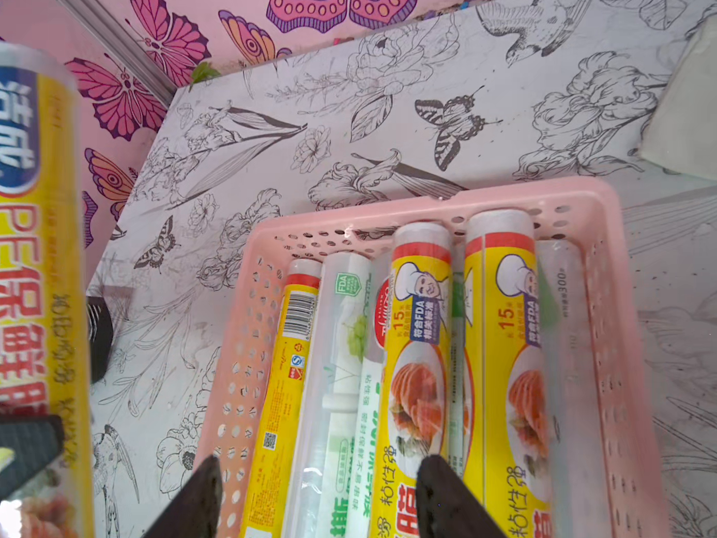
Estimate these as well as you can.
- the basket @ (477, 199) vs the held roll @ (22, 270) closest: held roll
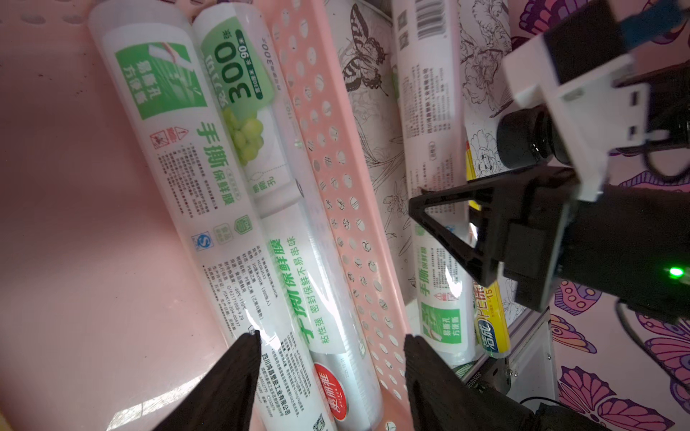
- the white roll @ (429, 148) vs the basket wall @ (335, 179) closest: basket wall
